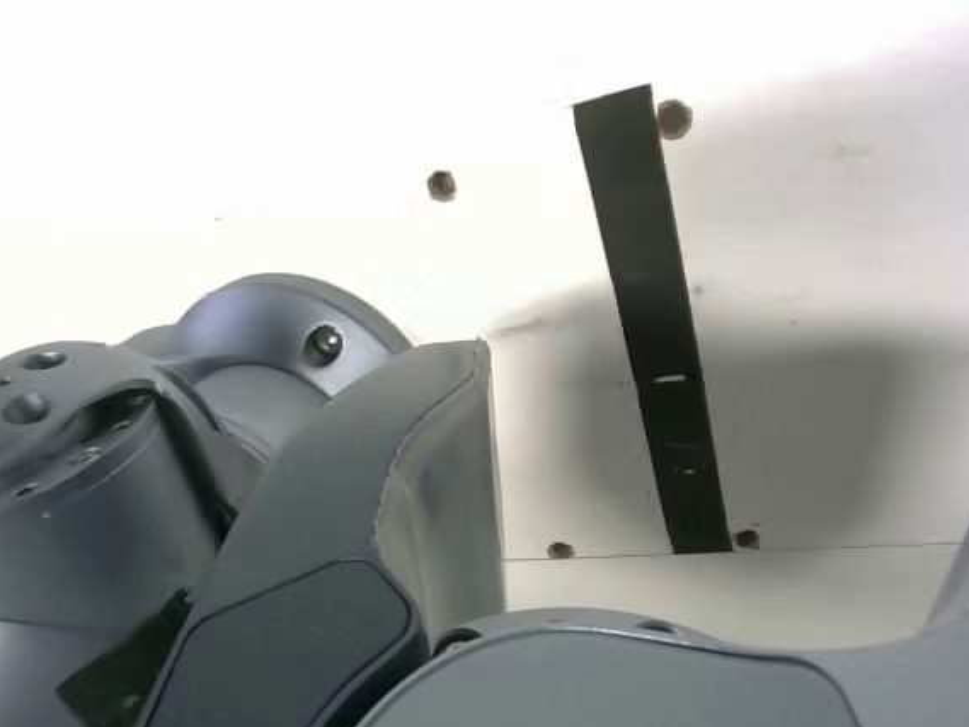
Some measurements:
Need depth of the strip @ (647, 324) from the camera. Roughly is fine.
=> 0.19 m
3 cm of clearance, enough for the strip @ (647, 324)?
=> Yes
